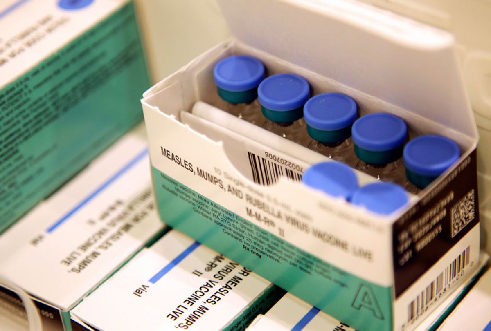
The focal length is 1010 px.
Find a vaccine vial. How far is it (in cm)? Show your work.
Position in the image: (331, 125)
Opposite edges: (324, 93), (339, 160)
Size in the image = sqrt((339 - 324)**2 + (160 - 93)**2) = 69 px
Actual size ~ 2.0 cm
Depth = focal length * actual size / size in the image = 1010 * 2.0 / 69 = 29.3 cm
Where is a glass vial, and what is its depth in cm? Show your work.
Position in the image: (380, 146)
Opposite edges: (372, 113), (388, 181)
Size in the image = sqrt((388 - 372)**2 + (181 - 113)**2) = 70 px
Actual size ~ 2.0 cm
Depth = focal length * actual size / size in the image = 1010 * 2.0 / 70 = 28.9 cm
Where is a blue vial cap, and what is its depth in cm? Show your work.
Position in the image: (332, 178)
Opposite edges: (304, 172), (358, 185)
Size in the image = sqrt((358 - 304)**2 + (185 - 172)**2) = 56 px
Actual size ~ 1.5 cm
Depth = focal length * actual size / size in the image = 1010 * 1.5 / 56 = 27.1 cm
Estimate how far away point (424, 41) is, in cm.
25.7
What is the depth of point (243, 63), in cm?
31.9
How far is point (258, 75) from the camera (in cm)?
31.4
